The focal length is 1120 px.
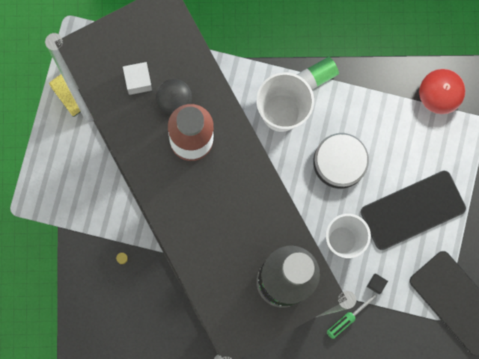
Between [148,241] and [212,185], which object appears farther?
[148,241]

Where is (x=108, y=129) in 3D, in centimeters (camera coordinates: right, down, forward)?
(-15.5, -6.0, 132.7)

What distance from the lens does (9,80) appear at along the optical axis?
7.912ft

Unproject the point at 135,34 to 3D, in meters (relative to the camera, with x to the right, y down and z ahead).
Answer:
(-0.125, -0.175, 1.345)

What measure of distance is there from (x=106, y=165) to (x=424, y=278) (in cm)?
52.8

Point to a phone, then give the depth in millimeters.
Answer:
(413, 209), 1755 millimeters

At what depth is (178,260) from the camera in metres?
1.31

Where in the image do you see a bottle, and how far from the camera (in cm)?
[191, 132], 121.0 cm

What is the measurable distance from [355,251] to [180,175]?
0.47 meters

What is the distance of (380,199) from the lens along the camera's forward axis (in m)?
1.76

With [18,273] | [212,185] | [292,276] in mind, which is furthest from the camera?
[18,273]

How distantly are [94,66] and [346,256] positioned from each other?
534 mm

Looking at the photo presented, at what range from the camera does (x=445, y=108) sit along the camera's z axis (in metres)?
1.74

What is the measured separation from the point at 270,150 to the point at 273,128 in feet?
0.17

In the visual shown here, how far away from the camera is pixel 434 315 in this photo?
1.74m

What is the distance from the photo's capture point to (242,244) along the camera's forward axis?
4.304ft

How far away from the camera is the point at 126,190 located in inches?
69.04

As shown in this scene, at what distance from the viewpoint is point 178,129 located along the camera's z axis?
1226mm

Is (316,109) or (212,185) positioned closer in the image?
(212,185)
